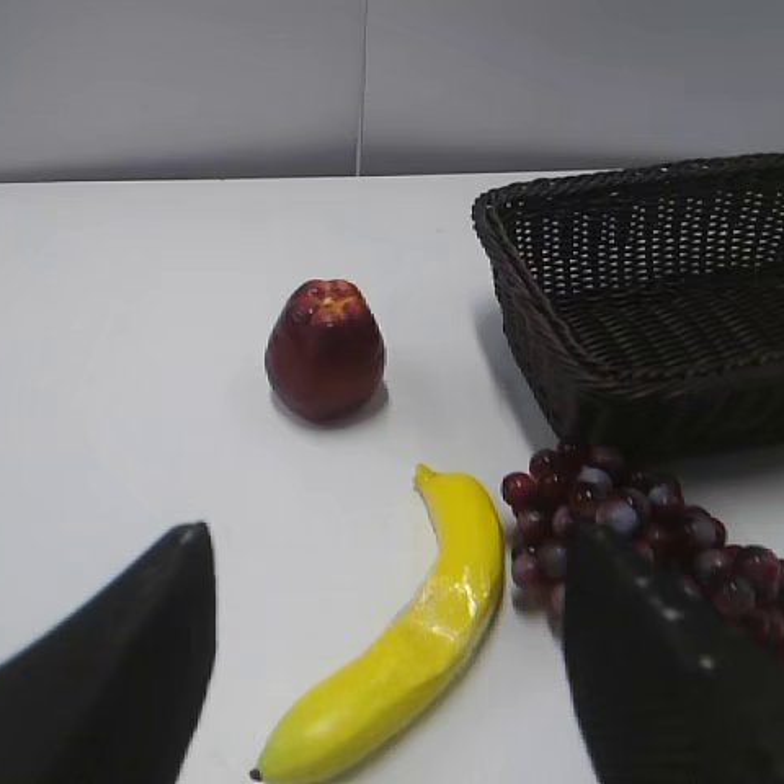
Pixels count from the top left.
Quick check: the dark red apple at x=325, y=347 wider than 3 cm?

Yes.

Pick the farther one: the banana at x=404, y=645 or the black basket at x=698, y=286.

black basket

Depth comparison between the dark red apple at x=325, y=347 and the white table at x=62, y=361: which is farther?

white table

